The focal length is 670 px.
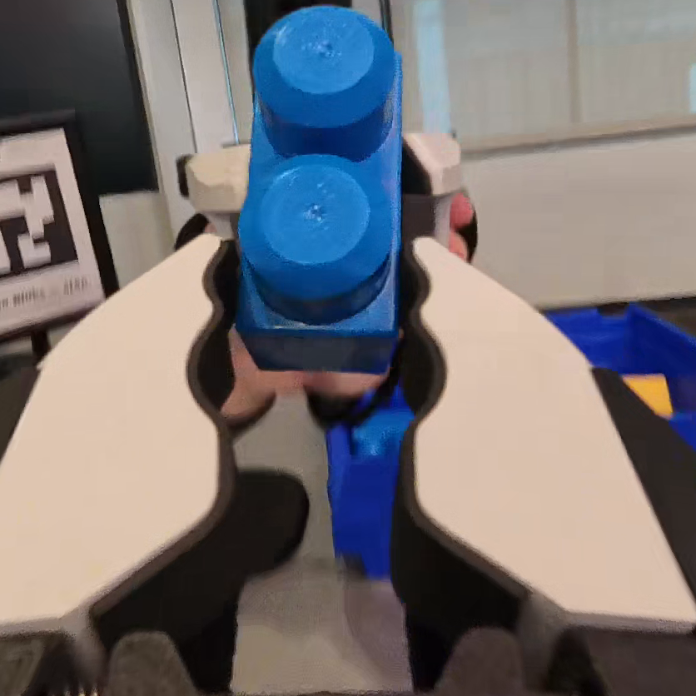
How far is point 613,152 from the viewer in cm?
280.8

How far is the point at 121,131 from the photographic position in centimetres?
142.2

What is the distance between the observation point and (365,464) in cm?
43.0

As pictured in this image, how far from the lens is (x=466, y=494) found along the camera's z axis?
0.078 metres

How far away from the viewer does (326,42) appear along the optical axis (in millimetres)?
121

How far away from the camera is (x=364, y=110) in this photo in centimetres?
12.2

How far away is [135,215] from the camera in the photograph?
278.0cm

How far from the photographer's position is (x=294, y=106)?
121mm
